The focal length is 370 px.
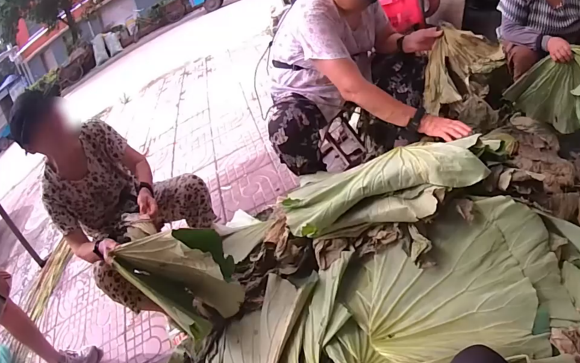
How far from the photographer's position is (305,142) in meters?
1.144

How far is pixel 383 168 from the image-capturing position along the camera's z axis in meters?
0.823

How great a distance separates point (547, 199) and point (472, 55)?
0.502 meters

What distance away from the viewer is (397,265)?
0.793 meters

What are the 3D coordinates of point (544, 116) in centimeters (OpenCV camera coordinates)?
(99.9, -28.9, 121.8)

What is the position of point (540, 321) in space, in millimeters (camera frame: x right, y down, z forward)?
(510, 304, 607)

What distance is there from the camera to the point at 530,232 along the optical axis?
0.715m

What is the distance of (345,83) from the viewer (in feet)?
3.647

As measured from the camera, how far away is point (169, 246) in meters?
0.827

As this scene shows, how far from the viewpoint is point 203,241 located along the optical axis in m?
0.798

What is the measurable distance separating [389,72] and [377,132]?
353mm

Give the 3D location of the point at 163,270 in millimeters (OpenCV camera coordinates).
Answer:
(-359, 223, 948)

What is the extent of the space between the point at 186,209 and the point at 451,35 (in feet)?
3.405

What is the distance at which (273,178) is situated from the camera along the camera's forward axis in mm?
1771

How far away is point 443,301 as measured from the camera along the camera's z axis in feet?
2.294

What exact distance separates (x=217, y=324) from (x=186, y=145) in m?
1.578
